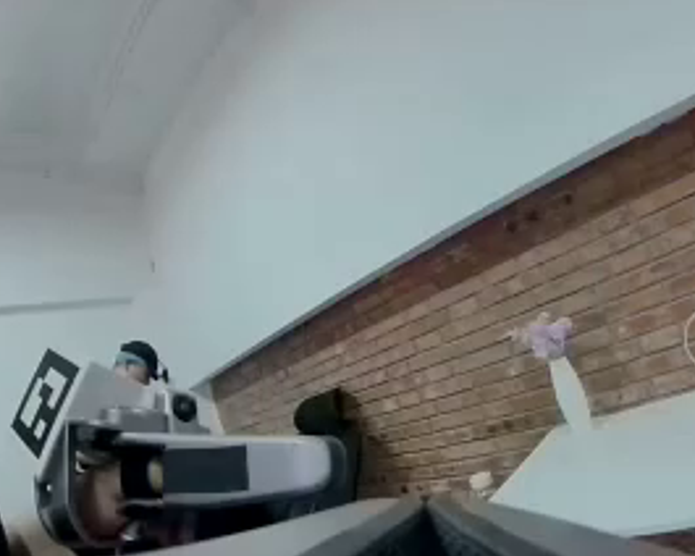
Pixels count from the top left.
[INFO] pixel (316, 350) depth estimate: 1.84 m
[INFO] pixel (622, 292) depth estimate: 0.92 m
[INFO] pixel (376, 195) depth estimate: 1.37 m
[INFO] pixel (279, 229) depth estimate: 1.78 m
[INFO] pixel (544, 381) depth estimate: 1.08 m
[INFO] pixel (538, 302) depth estimate: 1.10 m
